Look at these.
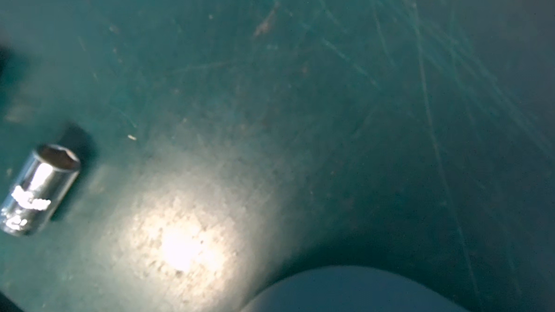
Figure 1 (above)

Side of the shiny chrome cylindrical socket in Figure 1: left.
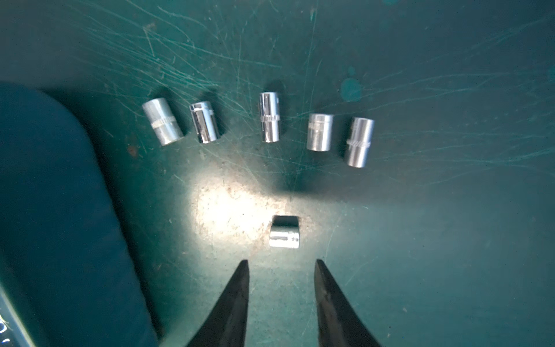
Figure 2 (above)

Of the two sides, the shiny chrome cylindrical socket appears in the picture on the right.
